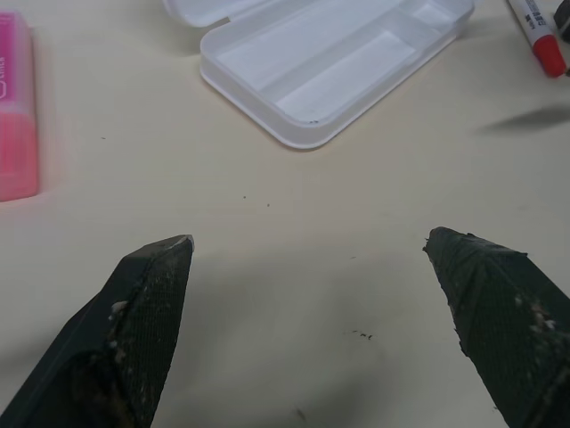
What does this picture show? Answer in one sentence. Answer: It shows a gripper's two dark fingers over a light table with an open white plastic case, a pink object and a red-ended marker around the edges.
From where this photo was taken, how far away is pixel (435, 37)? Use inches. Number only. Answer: 8.9
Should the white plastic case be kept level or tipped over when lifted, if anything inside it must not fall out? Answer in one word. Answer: Level
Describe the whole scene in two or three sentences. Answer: A pale tabletop with a few dark specks holds an open white plastic case with compartments near the top. A pink object is partly visible at the left edge, and a marker with a red end lies in the top right corner. Two dark, worn gripper fingers reach in from the bottom corners with nothing between them.
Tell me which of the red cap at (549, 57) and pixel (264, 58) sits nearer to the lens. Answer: pixel (264, 58)
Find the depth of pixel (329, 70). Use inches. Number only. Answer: 8.2
